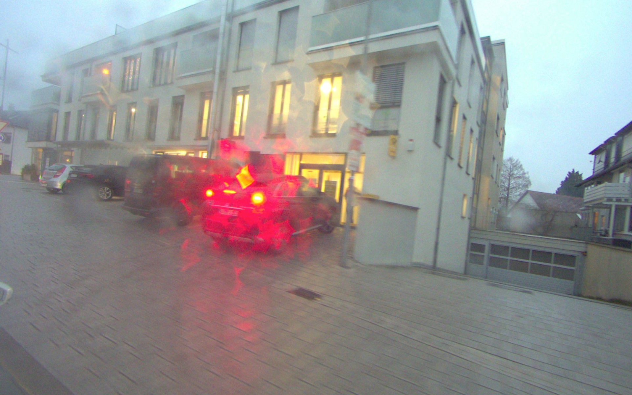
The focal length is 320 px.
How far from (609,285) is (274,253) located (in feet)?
50.6

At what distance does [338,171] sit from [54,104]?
27994mm

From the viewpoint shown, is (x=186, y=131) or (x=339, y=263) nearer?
(x=339, y=263)

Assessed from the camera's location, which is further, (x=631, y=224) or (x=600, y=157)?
(x=600, y=157)

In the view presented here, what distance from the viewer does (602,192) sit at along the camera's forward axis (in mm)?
24792

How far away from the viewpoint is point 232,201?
6606 mm

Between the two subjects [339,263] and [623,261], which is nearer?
[339,263]

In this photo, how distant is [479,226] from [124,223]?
889 inches

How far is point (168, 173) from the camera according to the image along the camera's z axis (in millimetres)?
8934

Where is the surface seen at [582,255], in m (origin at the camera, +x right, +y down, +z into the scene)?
(14.59, 2.58, 17.89)

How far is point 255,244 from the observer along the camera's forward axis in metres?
6.49

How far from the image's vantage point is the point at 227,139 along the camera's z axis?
15796 millimetres

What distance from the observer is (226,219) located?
22.0ft

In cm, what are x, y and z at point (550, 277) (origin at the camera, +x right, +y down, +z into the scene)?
(1337, 393, 1865)

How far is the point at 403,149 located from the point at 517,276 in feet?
45.0

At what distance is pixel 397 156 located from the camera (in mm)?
11191

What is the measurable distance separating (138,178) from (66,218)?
2.34 meters

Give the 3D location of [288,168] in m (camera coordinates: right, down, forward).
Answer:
(-1.37, -1.72, 15.20)

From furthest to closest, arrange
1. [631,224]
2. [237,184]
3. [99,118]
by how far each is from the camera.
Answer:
[99,118], [631,224], [237,184]

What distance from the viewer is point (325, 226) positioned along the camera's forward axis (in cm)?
935

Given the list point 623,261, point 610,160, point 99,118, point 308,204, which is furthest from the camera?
point 610,160

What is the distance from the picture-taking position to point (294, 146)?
13.6 m

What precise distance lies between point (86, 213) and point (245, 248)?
701cm
